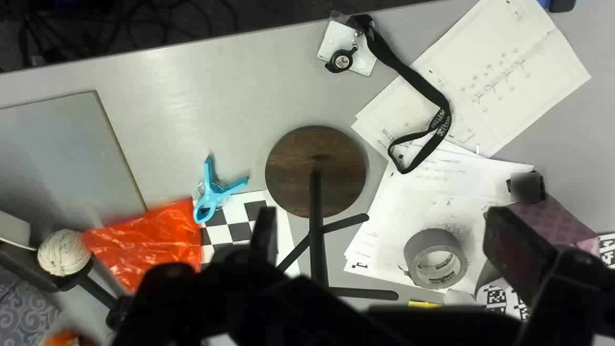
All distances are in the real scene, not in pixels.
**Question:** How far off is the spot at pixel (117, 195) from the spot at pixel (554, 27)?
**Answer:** Straight line: 73.8 centimeters.

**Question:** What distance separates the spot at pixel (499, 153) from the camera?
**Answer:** 64.2 centimeters.

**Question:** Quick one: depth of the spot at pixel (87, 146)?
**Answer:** Depth: 63.4 centimeters.

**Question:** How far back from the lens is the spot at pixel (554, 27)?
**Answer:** The depth is 55.0 centimeters.

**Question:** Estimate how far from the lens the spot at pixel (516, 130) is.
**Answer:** Estimated at 62.2 centimeters.

